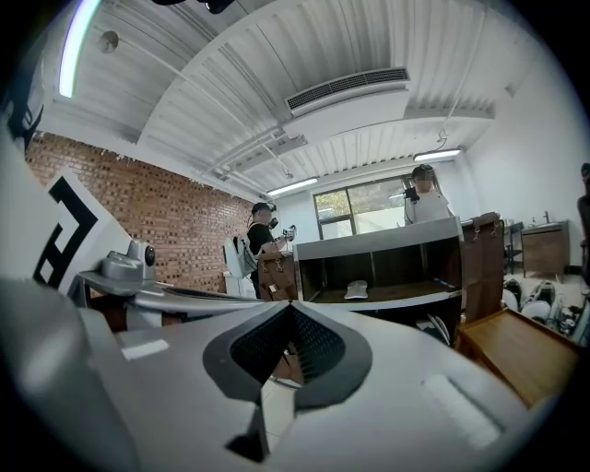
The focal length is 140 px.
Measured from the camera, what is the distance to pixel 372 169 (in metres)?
3.008

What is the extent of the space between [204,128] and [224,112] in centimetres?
42.9

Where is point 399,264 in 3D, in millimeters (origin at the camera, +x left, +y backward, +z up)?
(-710, -780, -206)

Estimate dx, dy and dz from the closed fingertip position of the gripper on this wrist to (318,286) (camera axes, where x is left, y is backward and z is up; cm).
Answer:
(-18.2, -79.1, -30.7)

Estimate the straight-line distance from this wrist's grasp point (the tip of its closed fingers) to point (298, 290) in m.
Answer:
0.583

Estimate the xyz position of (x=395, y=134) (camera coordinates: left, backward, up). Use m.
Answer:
(-1.937, -1.946, 1.873)

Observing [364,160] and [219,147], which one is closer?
[219,147]

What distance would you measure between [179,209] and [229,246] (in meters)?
1.395

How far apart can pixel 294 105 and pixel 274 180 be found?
85.39 inches

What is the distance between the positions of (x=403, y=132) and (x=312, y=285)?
314.6 cm

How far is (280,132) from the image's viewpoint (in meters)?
1.633

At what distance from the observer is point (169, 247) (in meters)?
1.572

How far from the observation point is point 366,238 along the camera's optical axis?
520 millimetres

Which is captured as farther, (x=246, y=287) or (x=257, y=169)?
(x=257, y=169)

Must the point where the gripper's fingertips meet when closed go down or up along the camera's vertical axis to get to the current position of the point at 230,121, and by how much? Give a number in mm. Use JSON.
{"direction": "up", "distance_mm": 1637}

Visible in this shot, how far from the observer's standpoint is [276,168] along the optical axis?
111.99 inches

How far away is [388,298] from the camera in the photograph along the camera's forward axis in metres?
0.518

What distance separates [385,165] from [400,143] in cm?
71.9

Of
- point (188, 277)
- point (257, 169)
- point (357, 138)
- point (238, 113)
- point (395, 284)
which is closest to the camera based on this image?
point (395, 284)

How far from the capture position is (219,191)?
2599 mm

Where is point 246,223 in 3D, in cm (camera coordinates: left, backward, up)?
(109.7, -322.6, 22.7)

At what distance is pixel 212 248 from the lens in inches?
89.06

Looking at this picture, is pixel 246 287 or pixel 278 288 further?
pixel 246 287

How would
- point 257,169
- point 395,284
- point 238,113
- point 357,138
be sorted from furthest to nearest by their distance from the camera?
point 257,169 > point 357,138 > point 238,113 > point 395,284

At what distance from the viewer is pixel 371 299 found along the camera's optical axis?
55.9 cm

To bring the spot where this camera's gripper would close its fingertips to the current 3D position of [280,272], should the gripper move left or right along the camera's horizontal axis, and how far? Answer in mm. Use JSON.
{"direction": "left", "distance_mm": 56}

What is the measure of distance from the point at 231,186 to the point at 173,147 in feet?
4.575
